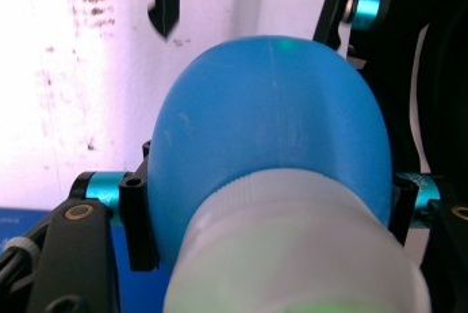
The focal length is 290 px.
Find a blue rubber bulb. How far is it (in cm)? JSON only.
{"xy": [271, 106], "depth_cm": 8.3}
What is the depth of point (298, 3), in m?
0.271
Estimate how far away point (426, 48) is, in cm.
35.6
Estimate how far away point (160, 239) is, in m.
0.093
